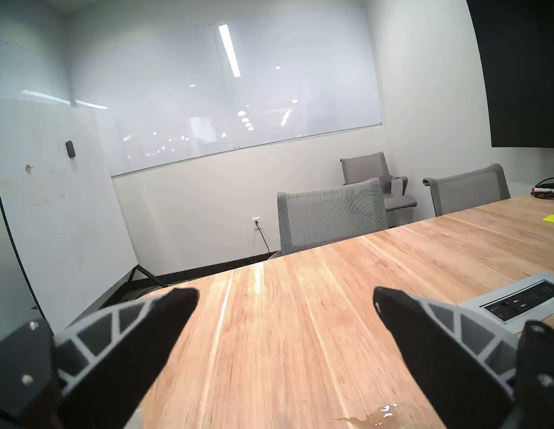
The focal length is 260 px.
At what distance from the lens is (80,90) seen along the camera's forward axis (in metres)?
2.341

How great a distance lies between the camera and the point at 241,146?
253.5 centimetres

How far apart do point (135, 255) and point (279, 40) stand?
2.513 m

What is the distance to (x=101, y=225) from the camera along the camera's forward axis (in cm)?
210.2

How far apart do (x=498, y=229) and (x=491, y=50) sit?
3.103 ft

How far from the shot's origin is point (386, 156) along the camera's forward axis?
2.601 meters

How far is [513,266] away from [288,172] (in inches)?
86.60

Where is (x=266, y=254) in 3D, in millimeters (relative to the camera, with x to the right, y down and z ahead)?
(-112, 421, 2740)

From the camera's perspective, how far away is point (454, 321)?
72 mm

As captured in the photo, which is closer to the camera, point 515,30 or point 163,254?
point 515,30

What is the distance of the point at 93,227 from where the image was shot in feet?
6.516

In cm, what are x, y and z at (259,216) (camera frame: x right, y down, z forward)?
(-18.2, 1.3, 266.6)

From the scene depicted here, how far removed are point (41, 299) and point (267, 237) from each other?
75.64 inches

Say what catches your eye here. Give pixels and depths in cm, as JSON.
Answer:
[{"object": "white socket plate", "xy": [525, 299], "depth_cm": 39.7}, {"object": "small glossy wet spill", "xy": [372, 417], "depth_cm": 28.3}]

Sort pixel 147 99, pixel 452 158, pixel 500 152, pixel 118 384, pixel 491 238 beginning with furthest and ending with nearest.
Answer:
pixel 147 99
pixel 452 158
pixel 500 152
pixel 491 238
pixel 118 384

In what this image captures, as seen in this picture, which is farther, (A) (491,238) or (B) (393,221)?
(B) (393,221)

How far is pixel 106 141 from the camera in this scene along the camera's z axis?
8.042 ft

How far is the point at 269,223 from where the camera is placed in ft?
8.806
